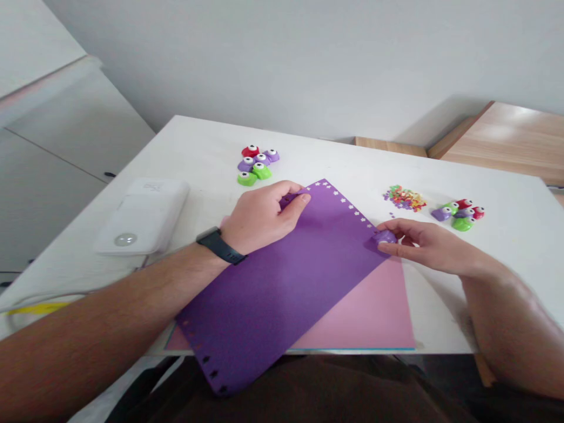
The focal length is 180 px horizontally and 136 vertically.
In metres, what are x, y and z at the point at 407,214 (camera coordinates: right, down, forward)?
(0.250, 0.008, 0.325)

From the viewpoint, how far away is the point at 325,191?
261 mm

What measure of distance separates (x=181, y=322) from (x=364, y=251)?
10.41 inches

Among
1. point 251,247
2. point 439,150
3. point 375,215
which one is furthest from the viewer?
point 439,150

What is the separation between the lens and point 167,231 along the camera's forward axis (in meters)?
0.290

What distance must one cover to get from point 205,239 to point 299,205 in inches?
4.65

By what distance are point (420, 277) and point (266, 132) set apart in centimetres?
49.9

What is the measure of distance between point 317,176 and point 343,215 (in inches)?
5.94

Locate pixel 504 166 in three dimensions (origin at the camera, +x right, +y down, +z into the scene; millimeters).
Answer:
(1118, -300, 699)

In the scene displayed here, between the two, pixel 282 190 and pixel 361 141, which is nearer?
pixel 282 190

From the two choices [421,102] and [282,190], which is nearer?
[282,190]

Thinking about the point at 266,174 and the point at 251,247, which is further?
the point at 266,174

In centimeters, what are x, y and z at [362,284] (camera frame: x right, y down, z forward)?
(12.1, 14.6, 25.9)

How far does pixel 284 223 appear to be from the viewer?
228mm

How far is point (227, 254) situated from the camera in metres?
0.212

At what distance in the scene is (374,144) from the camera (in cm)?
84.4

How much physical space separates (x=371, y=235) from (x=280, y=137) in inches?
14.04

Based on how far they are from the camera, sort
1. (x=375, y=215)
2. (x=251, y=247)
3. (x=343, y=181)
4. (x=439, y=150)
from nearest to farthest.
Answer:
(x=251, y=247), (x=375, y=215), (x=343, y=181), (x=439, y=150)

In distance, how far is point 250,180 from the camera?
0.339 metres

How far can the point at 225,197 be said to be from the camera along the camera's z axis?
0.338 m

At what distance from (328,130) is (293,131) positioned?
17.4 cm

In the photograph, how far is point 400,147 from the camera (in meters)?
0.827

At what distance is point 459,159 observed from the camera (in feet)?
2.251
